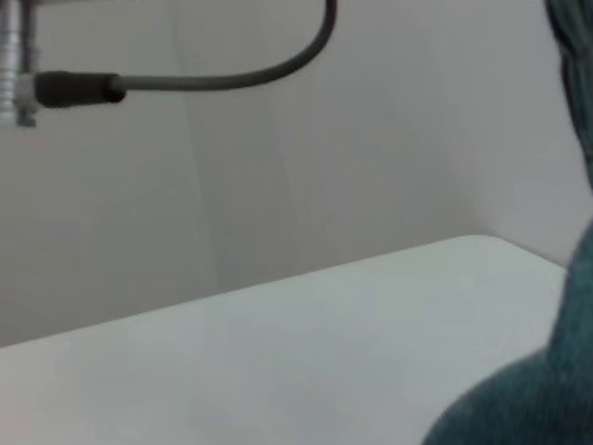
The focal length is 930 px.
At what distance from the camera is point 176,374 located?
563 mm

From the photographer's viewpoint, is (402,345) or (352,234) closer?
(402,345)

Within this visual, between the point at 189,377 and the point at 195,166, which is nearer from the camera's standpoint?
the point at 189,377

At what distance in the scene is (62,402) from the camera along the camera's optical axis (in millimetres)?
551

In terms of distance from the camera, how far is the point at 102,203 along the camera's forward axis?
3.484ft

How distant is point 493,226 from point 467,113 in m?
0.089

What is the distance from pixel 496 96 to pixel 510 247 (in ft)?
0.373

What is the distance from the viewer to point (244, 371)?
0.555 metres

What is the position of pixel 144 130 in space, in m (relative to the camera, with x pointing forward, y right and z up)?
(1.065, -0.169, 0.103)

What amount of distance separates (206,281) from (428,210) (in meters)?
0.426

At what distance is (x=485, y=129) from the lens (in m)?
0.692

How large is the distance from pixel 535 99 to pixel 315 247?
14.25 inches

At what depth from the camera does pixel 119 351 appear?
0.610 meters

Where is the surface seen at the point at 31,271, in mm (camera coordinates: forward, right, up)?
(1042, -282, -52)

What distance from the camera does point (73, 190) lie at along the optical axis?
1045 mm

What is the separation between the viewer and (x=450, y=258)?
2.245 feet

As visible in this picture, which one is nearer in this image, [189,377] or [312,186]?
[189,377]

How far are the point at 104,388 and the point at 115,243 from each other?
52.9cm

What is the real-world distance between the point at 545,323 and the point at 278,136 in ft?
1.513

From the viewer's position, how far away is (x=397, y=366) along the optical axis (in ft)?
1.742

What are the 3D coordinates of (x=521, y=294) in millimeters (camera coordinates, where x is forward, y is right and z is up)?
(605, 147, -47)
